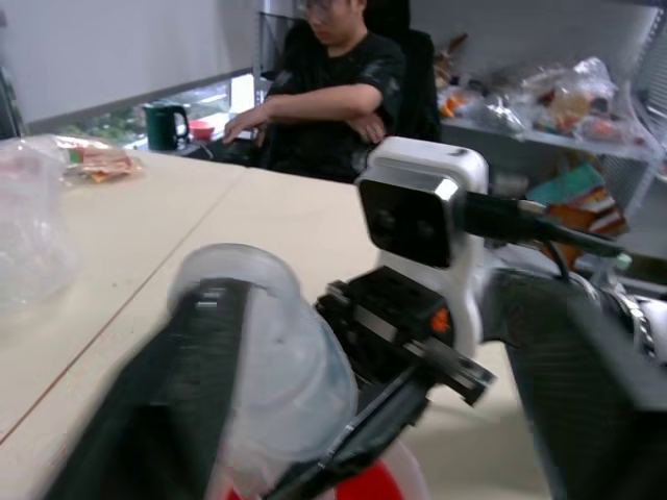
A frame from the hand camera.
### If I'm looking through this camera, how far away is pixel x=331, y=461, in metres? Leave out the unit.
0.120

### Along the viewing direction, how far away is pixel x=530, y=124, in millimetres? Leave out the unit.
1406

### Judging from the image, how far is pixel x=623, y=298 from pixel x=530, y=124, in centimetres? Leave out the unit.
131.1

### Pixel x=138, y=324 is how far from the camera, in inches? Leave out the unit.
14.8

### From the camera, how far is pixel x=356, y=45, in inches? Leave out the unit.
42.6

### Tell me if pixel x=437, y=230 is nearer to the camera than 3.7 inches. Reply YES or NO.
NO

